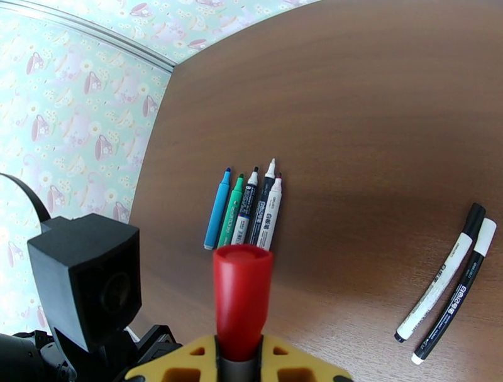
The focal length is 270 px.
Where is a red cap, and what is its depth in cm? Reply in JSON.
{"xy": [241, 267], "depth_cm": 7.2}
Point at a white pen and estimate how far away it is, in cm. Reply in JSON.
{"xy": [271, 211], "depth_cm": 31.2}
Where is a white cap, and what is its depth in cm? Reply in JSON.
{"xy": [416, 360], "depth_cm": 16.8}
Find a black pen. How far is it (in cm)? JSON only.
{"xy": [456, 301], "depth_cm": 15.6}
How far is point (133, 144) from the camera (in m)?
0.67
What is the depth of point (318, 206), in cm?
28.9
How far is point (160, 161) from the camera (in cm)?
56.4
